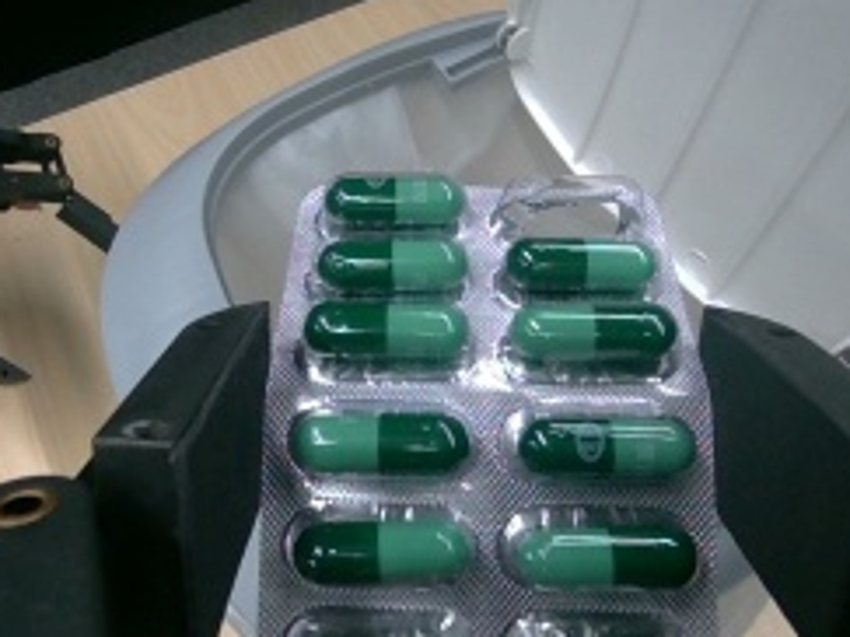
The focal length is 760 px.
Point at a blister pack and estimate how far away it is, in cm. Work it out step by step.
Position in the image: (487, 512)
Endpoints: (267, 446), (708, 446)
Span in the image = 708 - 267 = 441 px
True span ≈ 4.9 cm
Depth = focal length · true span / span in the image = 760 · 4.9 / 441 = 8.4 cm
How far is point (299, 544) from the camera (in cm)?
7.9
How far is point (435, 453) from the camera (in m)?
0.080
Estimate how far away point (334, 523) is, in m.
0.080
